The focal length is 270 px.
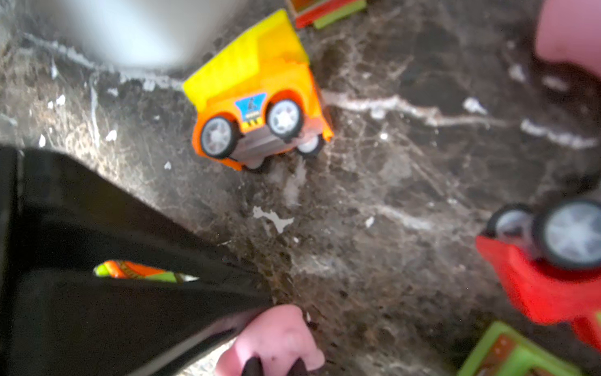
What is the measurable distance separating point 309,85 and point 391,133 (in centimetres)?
3.6

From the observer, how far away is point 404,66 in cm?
10.1

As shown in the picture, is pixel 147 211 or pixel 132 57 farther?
pixel 132 57

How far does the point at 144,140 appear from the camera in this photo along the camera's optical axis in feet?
0.451

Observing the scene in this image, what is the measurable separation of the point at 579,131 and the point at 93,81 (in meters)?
0.214

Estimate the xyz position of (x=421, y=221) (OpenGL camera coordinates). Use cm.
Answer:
(4.0, -1.1, -9.6)

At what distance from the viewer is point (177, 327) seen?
5.6 cm

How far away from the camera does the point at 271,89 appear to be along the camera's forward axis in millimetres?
85

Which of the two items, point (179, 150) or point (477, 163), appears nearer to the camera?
point (477, 163)

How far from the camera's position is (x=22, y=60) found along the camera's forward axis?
0.178 meters

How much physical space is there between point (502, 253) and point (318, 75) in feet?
0.262

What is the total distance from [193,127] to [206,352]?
0.300ft

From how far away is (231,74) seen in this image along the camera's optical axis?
9.3 centimetres

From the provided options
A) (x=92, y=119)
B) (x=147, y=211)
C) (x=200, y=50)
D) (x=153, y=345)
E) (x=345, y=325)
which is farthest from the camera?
(x=92, y=119)

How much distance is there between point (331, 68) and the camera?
10.9 cm

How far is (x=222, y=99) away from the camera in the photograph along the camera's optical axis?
9.2cm

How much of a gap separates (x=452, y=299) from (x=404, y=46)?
80mm

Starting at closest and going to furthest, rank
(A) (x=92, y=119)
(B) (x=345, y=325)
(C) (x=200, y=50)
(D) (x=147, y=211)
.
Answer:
(D) (x=147, y=211) < (B) (x=345, y=325) < (C) (x=200, y=50) < (A) (x=92, y=119)

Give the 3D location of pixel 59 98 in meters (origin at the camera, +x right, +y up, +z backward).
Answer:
(-0.154, 0.053, -0.162)

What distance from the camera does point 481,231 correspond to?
9.1 centimetres

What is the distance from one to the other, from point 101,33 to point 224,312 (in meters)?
0.169

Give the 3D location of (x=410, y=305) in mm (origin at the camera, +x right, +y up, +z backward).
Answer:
(37, -37, -95)

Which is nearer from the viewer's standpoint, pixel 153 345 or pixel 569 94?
pixel 153 345
